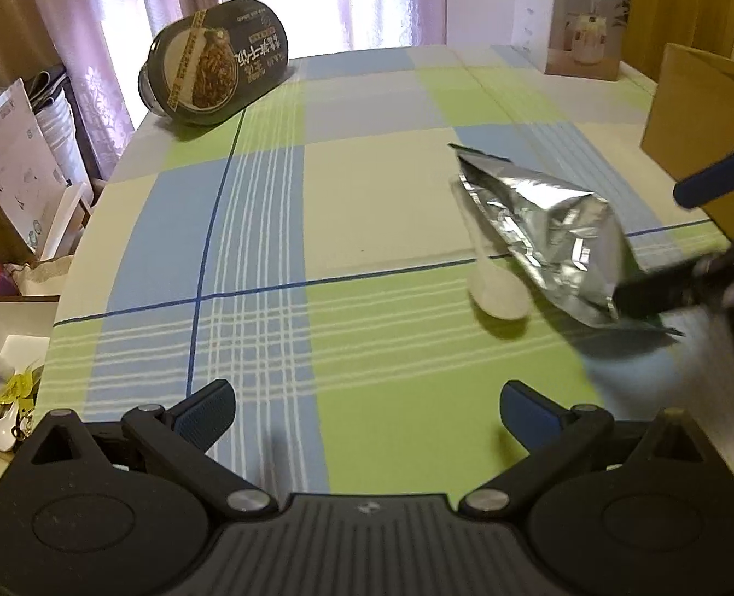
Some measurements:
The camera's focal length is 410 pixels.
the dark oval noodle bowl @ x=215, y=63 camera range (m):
0.367
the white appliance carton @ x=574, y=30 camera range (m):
0.411
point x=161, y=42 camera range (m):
0.308
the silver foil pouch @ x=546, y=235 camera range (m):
0.229
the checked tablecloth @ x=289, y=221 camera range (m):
0.289
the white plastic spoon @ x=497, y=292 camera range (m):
0.239
